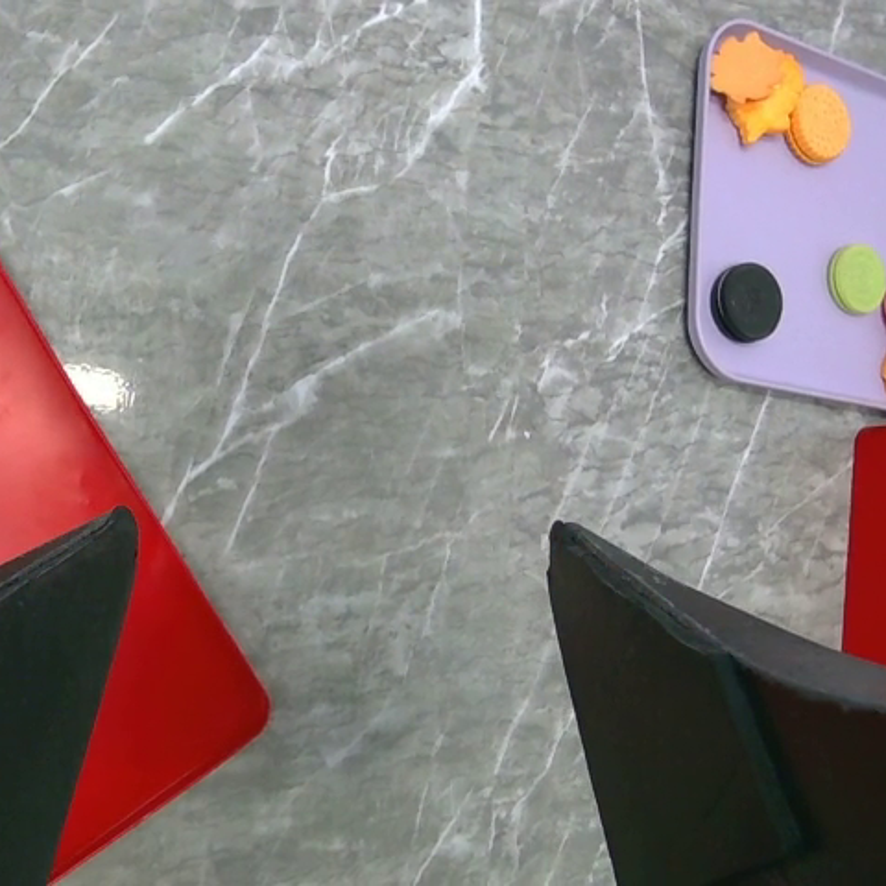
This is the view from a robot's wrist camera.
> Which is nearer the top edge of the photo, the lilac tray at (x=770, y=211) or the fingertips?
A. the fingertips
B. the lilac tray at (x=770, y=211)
B
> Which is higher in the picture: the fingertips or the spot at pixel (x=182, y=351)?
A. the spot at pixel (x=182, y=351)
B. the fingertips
A
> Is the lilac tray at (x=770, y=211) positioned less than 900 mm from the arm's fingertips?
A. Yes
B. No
A
